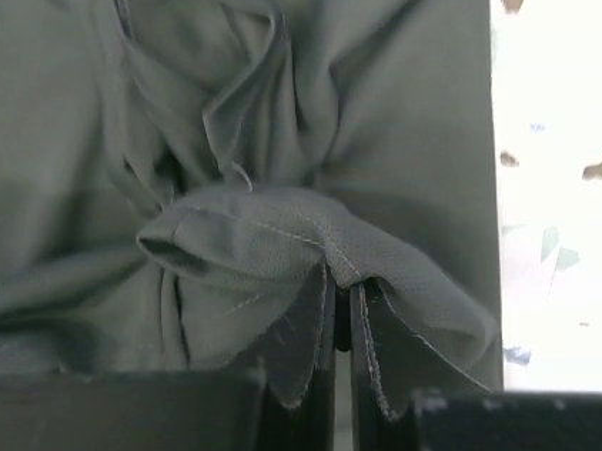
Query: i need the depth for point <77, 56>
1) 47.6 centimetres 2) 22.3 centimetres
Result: 2
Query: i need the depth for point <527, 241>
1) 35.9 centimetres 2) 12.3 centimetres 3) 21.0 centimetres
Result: 3
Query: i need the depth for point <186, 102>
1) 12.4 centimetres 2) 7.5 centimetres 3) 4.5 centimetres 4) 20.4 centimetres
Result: 4
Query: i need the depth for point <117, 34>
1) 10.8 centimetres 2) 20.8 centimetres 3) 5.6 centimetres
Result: 2
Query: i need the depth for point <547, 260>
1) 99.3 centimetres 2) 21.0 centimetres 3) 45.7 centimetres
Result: 2
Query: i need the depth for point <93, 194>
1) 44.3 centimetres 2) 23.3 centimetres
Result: 2
